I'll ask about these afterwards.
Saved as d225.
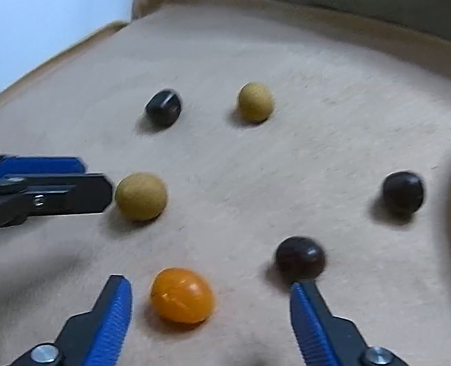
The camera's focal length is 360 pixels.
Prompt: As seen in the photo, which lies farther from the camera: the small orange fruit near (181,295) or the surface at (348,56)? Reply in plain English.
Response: Between the small orange fruit near (181,295) and the surface at (348,56), the one lying at greater depth is the surface at (348,56).

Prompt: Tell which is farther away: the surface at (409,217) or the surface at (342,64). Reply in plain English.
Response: Ranking the surface at (409,217) and the surface at (342,64) by depth, the farther comes out as the surface at (342,64).

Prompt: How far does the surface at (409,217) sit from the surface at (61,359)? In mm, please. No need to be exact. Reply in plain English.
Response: Taking depth into account, the surface at (61,359) and the surface at (409,217) are 171 mm apart.

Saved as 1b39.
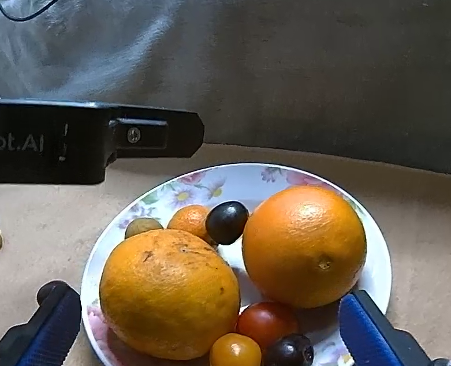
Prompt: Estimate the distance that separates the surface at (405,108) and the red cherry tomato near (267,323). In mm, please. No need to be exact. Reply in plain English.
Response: The direct distance between the surface at (405,108) and the red cherry tomato near (267,323) works out to 179 mm.

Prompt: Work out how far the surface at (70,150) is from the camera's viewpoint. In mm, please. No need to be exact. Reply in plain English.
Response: The distance between the lens and the surface at (70,150) is 87 mm.

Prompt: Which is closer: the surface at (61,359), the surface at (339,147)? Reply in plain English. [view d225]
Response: Comparing the surface at (61,359) and the surface at (339,147), the smaller distance from the camera belongs to the surface at (61,359).

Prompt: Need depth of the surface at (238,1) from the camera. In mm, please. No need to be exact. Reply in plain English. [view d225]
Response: The range from the camera to the surface at (238,1) is 368 mm.

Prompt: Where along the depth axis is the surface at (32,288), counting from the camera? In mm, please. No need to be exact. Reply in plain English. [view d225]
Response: The surface at (32,288) lies at roughly 176 mm from the camera.

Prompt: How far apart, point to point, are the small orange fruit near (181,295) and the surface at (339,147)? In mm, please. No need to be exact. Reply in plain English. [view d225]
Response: distance from the small orange fruit near (181,295) to the surface at (339,147) is roughly 132 mm

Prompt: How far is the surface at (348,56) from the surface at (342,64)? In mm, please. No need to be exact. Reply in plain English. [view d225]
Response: Taking depth into account, the surface at (348,56) and the surface at (342,64) are 13 mm apart.

